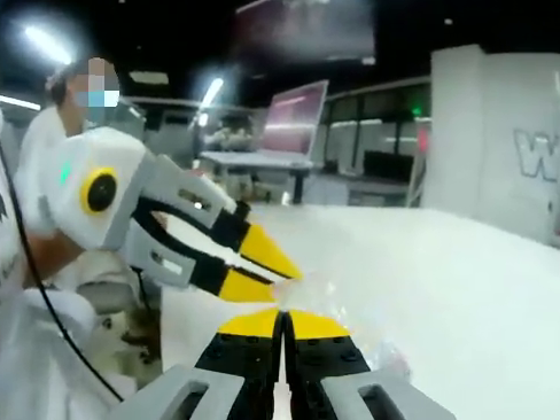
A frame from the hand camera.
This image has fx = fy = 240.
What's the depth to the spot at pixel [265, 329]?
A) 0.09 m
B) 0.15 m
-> A) 0.09 m
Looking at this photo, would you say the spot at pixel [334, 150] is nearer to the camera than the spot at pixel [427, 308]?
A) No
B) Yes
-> A) No
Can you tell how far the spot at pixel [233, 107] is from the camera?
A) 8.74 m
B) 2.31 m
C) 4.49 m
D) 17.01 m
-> C) 4.49 m
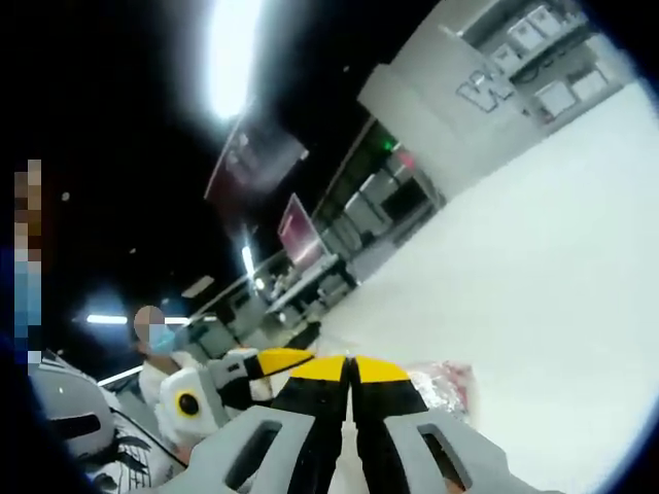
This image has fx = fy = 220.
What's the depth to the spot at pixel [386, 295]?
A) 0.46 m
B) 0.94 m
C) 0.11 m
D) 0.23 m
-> A) 0.46 m
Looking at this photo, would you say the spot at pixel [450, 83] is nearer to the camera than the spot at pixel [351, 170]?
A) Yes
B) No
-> A) Yes
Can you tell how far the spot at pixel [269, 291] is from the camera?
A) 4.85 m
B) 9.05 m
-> A) 4.85 m
